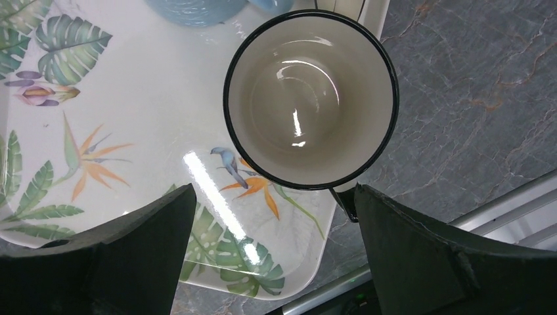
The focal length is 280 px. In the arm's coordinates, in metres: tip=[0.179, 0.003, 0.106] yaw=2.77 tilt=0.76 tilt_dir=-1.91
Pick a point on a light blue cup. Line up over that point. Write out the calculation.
Light blue cup: at (194, 14)
Going straight down, the gripper lands at: (279, 163)
Gap right in the image ≈ -0.067 m
Gap up in the image ≈ 0.120 m
Image right, in the arm's axes = (cos(yaw), sin(yaw)) = (cos(2.77), sin(2.77)) = (-0.932, 0.363)
Image up, in the arm's axes = (-sin(yaw), cos(yaw)) = (-0.363, -0.932)
Move = gap right · image right + gap up · image up = -0.067 · (-0.932, 0.363) + 0.120 · (-0.363, -0.932) = (0.019, -0.136) m
Goal = tip + move = (0.179, 0.003) + (0.019, -0.136) = (0.198, -0.133) m
Length of the move = √(0.019² + (-0.136)²) = 0.137 m
Lined up before the move (within 0.02 m)? 0.137 ≥ 0.02, so no
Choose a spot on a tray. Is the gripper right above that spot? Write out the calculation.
Tray: at (115, 134)
Going straight down, the gripper lands at: (279, 163)
Gap right in the image ≈ -0.143 m
Gap up in the image ≈ 0.026 m
Image right, in the arm's axes = (cos(yaw), sin(yaw)) = (cos(2.77), sin(2.77)) = (-0.932, 0.363)
Image up, in the arm's axes = (-sin(yaw), cos(yaw)) = (-0.363, -0.932)
Move = gap right · image right + gap up · image up = -0.143 · (-0.932, 0.363) + 0.026 · (-0.363, -0.932) = (0.124, -0.076) m
Goal = tip + move = (0.179, 0.003) + (0.124, -0.076) = (0.303, -0.073) m
Length of the move = √(0.124² + (-0.076)²) = 0.145 m
Lined up (within 0.02 m)? 0.145 ≥ 0.02, so no
